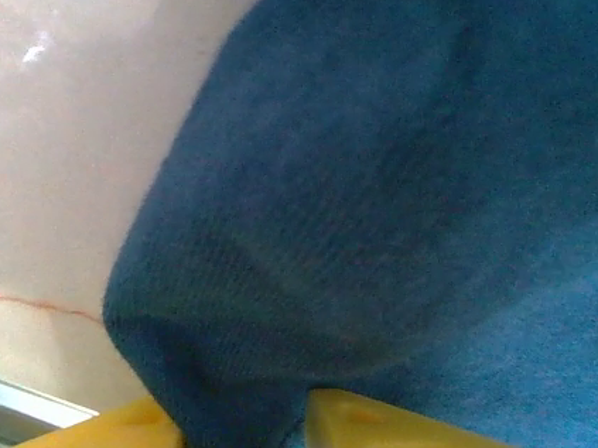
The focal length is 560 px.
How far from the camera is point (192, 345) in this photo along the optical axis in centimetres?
7.4

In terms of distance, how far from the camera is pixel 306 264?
0.071 meters

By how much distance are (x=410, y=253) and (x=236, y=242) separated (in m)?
0.024

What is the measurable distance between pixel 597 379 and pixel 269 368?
0.187 feet

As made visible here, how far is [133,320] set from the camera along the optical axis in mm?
73

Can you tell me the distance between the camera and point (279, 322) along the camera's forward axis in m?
0.076

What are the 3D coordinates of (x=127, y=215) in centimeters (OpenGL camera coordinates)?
(-2.3, 0.1, -7.3)

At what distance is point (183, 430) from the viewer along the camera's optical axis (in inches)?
2.95

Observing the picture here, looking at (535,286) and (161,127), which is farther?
(535,286)

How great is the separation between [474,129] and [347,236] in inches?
0.80

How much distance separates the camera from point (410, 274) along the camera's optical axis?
0.253ft

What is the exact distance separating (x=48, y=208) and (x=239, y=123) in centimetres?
3.0

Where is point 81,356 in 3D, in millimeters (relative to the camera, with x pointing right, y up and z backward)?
(-35, -21, -86)

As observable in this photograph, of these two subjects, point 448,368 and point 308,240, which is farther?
point 448,368

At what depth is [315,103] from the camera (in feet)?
0.207

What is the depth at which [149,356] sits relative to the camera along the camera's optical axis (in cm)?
7.3

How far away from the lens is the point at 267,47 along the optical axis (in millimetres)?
61

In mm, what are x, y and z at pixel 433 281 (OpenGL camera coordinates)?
(18, -8, -79)

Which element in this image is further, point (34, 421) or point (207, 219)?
point (34, 421)
